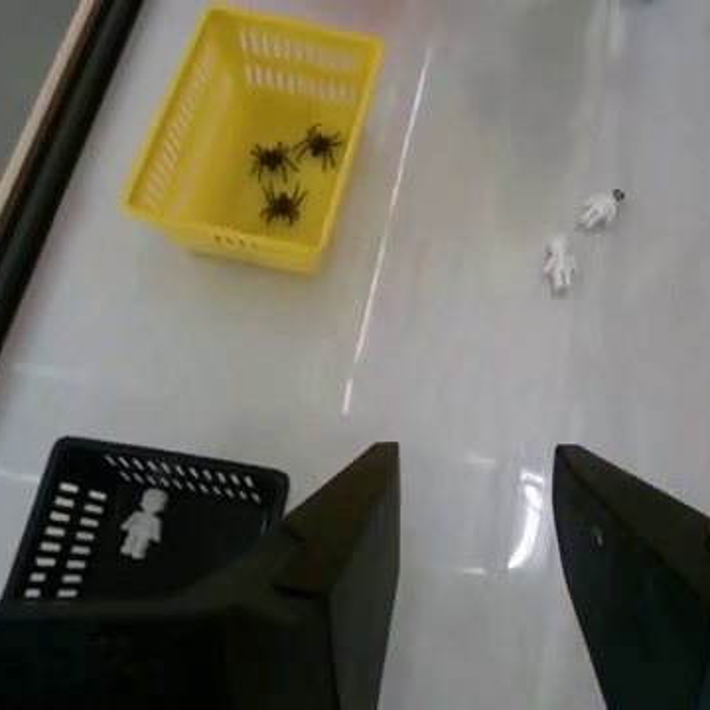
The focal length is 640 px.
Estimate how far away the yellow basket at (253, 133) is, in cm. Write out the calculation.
True size ≈ 11.6 cm
Edges: (161, 109), (351, 162)
Size in pixels = √((351 - 161)² + (162 - 109)²) = 197 px
Distance from the camera = focal length · true size / size in pixels = 640 · 11.6 / 197 = 37.7 cm
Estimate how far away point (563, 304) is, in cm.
39.5
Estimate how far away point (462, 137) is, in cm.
43.0
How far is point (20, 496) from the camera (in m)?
0.341
